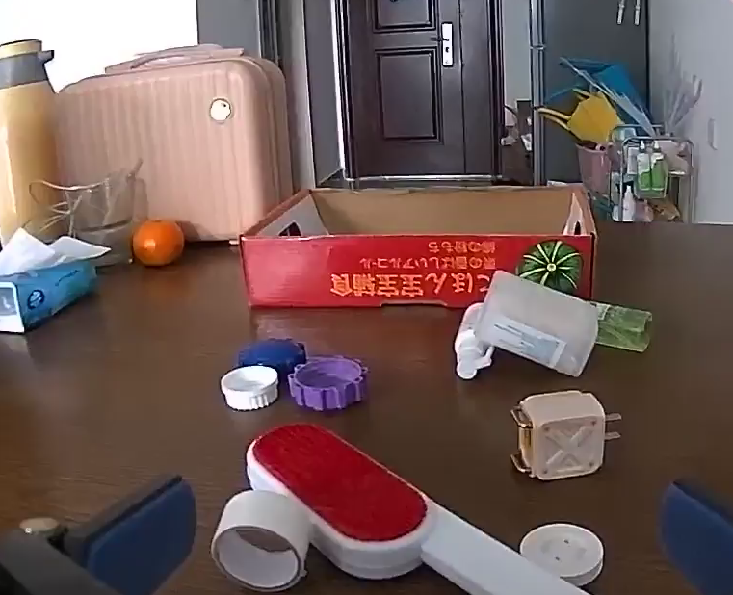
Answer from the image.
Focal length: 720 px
(1) how much deeper in the frame is the spot at pixel column 83, row 265 than the spot at pixel column 336, row 479
Solution: approximately 15.4 inches
(2) how much deeper in the frame is the spot at pixel column 340, row 324 than the spot at pixel column 33, row 424
Solution: approximately 5.5 inches
(3) how much deeper in the frame is the spot at pixel column 638, row 40 than the spot at pixel column 182, row 449
Solution: approximately 101.4 inches
